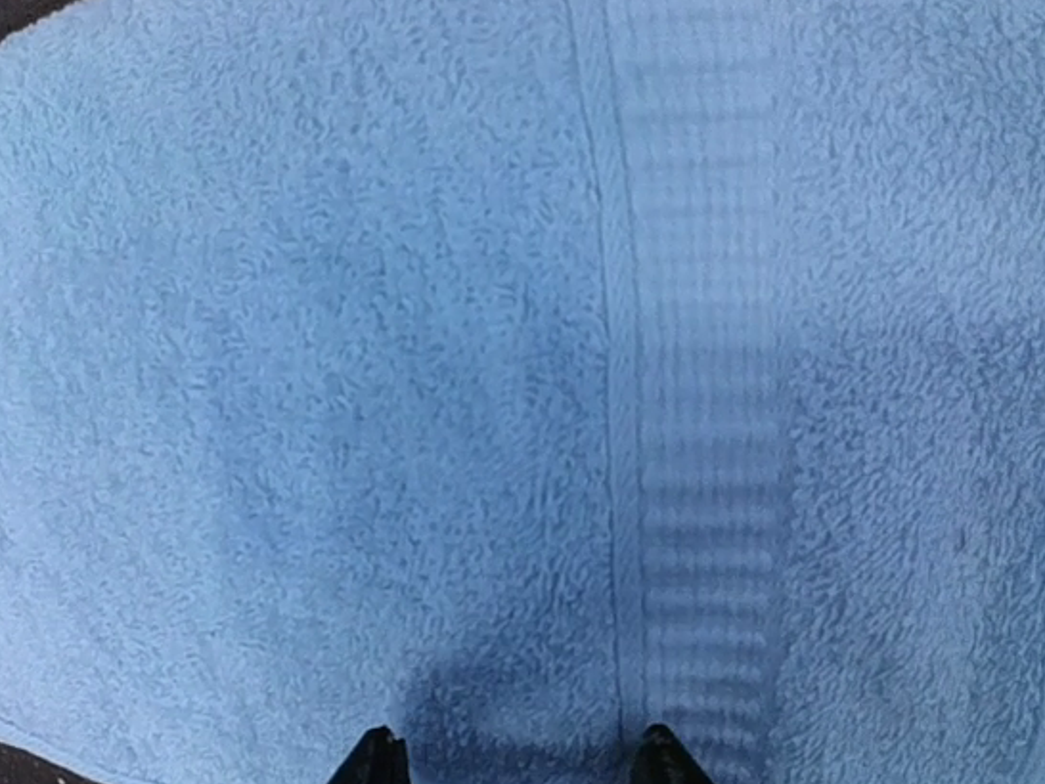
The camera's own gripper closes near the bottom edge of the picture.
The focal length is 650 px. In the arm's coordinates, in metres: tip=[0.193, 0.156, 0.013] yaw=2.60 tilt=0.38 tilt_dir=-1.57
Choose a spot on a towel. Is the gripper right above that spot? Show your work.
Towel: at (517, 362)
Going straight down, the gripper lands at: (519, 754)
Error right in the image ≈ 0.001 m
Error up in the image ≈ 0.062 m
Image right, in the arm's axes = (cos(yaw), sin(yaw)) = (cos(2.60), sin(2.60)) = (-0.857, 0.516)
Image up, in the arm's axes = (-sin(yaw), cos(yaw)) = (-0.516, -0.857)
Move = error right × image right + error up × image up = 0.001 × (-0.857, 0.516) + 0.062 × (-0.516, -0.857) = (-0.033, -0.053) m
Goal = tip + move = (0.193, 0.156) + (-0.033, -0.053) = (0.160, 0.103) m
Length of the move = √((-0.033)² + (-0.053)²) = 0.062 m
Lined up (within 0.02 m)? 0.062 ≥ 0.02, so no
